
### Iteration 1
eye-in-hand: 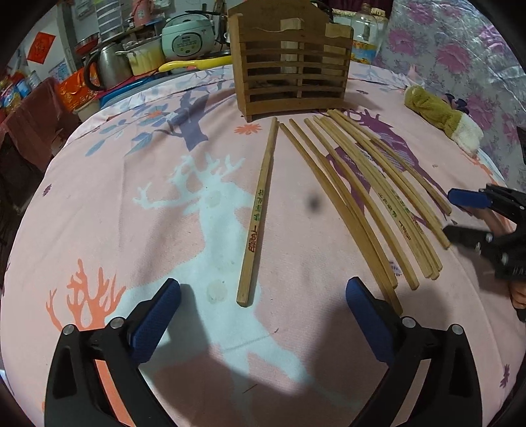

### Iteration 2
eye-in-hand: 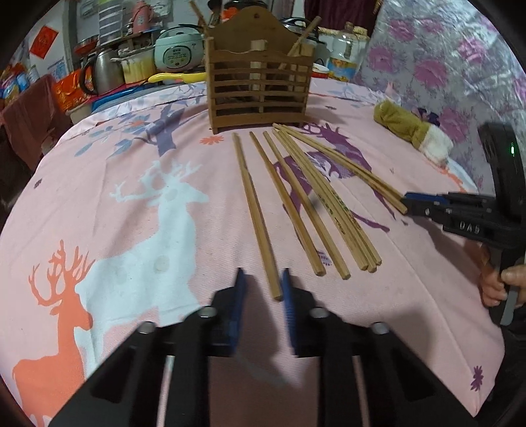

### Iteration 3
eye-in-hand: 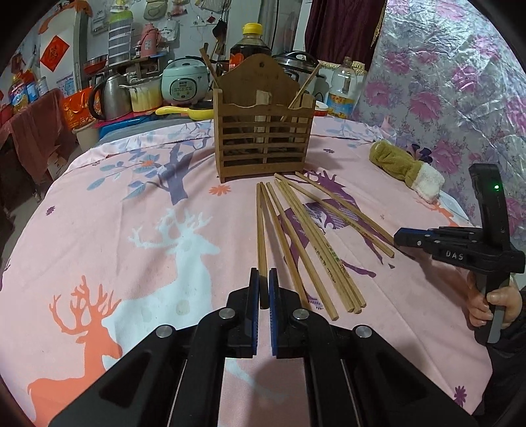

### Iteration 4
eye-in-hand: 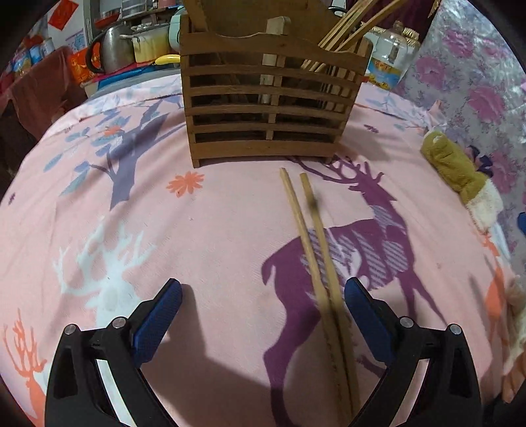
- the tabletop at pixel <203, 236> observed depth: 13.1 centimeters
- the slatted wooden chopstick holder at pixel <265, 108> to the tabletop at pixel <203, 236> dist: 10.8 centimeters
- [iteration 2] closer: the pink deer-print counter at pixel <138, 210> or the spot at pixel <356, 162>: the pink deer-print counter at pixel <138, 210>
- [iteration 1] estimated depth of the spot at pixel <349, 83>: 33.3 centimeters
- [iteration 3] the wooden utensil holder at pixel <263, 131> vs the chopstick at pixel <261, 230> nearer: the chopstick
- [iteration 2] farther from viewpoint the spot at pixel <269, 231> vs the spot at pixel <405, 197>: the spot at pixel <405, 197>
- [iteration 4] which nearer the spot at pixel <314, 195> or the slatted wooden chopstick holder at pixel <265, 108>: the slatted wooden chopstick holder at pixel <265, 108>
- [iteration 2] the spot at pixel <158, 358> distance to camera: 5.8 centimeters
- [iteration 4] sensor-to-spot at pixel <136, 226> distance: 12.7 centimeters
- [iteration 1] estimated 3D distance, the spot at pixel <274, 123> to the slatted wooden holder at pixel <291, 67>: 7.6 centimeters
